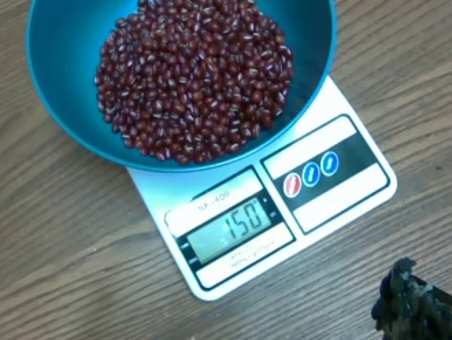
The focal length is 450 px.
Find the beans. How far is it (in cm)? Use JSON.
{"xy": [193, 71], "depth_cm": 27.9}
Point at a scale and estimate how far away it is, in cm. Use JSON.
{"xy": [336, 184], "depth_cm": 29.0}
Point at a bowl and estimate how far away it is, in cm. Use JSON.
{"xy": [63, 39], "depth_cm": 27.7}
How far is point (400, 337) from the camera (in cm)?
9.1
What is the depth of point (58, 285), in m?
0.304
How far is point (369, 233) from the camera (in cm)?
29.5
